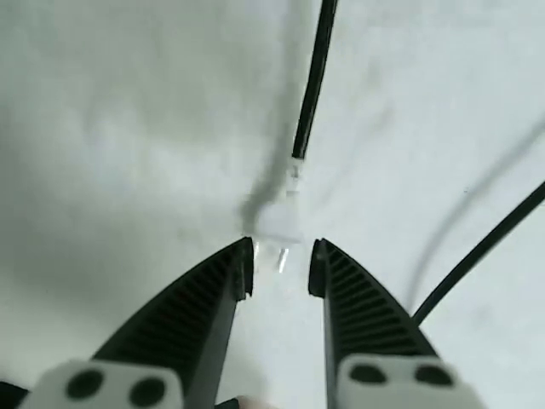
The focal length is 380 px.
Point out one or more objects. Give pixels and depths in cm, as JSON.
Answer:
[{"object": "white plug", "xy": [281, 223], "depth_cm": 16.3}]

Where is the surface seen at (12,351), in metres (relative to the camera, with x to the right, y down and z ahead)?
(-0.138, 0.076, 0.197)

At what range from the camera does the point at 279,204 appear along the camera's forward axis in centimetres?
15.9

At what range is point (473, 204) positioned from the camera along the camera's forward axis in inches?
6.21

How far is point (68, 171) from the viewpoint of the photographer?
15.5 cm

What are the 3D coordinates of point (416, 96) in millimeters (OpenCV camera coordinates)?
(50, -39, 140)

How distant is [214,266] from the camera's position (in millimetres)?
116

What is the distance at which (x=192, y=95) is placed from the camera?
142mm

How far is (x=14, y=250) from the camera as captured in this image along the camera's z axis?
171 mm

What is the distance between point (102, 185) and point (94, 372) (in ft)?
0.330

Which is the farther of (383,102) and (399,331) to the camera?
(383,102)

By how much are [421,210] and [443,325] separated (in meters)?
0.064

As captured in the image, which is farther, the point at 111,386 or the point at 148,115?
the point at 148,115

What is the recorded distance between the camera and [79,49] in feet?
0.447

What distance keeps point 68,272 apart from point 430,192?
0.162 metres

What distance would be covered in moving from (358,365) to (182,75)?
11.2 cm

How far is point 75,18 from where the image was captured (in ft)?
0.433

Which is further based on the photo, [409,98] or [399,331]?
[409,98]
